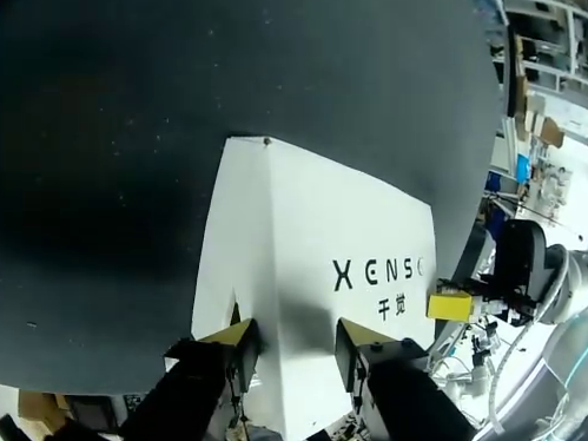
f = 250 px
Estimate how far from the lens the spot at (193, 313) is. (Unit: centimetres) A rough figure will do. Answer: 15 cm
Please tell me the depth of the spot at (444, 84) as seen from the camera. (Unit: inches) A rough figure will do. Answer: 10 in
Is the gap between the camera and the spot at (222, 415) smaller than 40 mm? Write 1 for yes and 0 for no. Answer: 0
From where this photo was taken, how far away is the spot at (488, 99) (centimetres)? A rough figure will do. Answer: 40 cm
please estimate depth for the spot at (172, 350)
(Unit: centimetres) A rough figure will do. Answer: 7 cm
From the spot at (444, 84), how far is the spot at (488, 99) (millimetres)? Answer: 315 mm
